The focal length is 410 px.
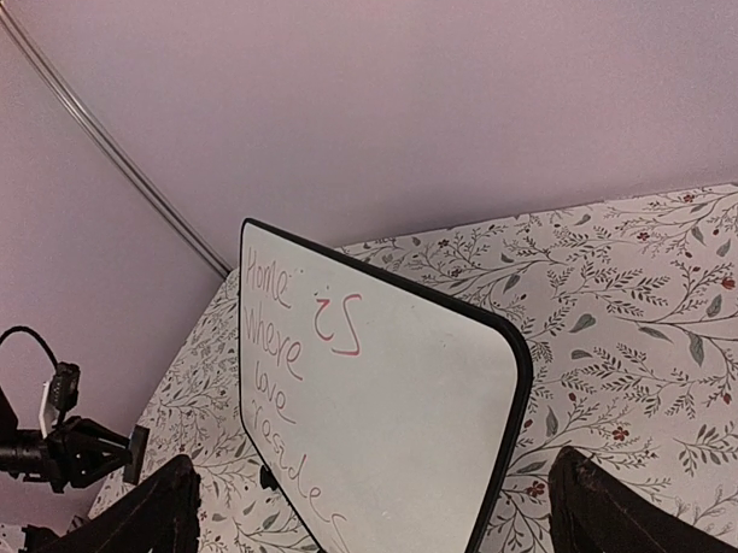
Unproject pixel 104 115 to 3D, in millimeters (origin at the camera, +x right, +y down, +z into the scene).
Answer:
(-600, -363, 749)

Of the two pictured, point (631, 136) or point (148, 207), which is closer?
point (631, 136)

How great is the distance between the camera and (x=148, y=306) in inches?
34.60

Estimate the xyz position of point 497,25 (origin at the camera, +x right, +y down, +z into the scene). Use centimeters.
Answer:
(14.7, -28.5, 39.3)

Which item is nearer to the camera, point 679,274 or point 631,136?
point 679,274

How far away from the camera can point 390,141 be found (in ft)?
1.897

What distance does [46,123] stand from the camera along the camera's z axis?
27.02 inches

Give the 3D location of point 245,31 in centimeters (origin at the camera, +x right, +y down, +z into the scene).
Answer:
(-17.9, -35.3, 50.5)

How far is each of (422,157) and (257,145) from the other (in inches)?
11.59

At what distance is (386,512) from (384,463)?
0.040 metres

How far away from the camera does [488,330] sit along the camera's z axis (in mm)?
178

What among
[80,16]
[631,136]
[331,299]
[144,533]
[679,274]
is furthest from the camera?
[80,16]

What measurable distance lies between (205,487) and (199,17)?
27.87 inches

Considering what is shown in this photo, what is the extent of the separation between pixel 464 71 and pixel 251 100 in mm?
343

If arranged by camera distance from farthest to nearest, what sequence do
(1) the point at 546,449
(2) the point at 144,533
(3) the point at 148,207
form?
(3) the point at 148,207
(1) the point at 546,449
(2) the point at 144,533

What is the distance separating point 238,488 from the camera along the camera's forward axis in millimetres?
497

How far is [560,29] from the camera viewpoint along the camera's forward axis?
1.203 feet

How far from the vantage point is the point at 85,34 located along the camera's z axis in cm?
57.9

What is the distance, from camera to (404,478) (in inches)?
9.21

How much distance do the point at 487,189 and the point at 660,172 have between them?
10.00 inches

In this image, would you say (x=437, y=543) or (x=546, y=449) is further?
(x=546, y=449)

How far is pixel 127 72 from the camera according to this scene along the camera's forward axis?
0.632m

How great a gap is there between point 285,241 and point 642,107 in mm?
439
